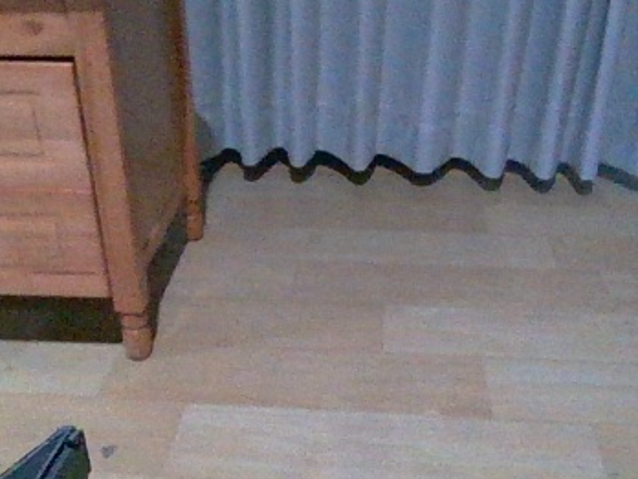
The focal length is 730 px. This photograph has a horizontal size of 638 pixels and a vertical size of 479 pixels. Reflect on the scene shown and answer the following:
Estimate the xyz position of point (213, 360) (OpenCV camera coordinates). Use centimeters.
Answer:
(-14.5, 16.8, 100.0)

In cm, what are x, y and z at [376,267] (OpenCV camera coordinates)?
(9.6, 4.7, 121.9)

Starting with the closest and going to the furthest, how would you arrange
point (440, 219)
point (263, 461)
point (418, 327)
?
1. point (263, 461)
2. point (418, 327)
3. point (440, 219)

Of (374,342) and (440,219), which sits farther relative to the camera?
(440,219)

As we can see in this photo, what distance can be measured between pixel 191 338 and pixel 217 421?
0.185 meters

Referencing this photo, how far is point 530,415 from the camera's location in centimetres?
89.4

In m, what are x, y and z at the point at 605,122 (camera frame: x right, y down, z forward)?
(0.514, -0.209, 1.320)

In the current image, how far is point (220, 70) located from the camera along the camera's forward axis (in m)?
1.310

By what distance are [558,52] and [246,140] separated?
22.23 inches

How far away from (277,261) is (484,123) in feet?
1.510

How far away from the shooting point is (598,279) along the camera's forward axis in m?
1.175

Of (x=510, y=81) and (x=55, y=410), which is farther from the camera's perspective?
(x=510, y=81)

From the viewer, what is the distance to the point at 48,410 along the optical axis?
90.6 centimetres

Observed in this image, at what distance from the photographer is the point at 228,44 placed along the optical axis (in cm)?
127.8

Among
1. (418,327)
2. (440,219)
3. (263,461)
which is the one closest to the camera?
(263,461)

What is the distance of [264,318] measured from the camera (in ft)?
3.581

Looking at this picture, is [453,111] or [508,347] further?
[453,111]

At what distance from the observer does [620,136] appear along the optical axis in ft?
4.377

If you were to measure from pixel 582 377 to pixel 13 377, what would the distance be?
2.492 feet

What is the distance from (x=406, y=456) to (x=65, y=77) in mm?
569

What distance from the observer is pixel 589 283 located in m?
1.165

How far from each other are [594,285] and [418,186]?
17.42 inches

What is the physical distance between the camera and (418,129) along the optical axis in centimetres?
135.6
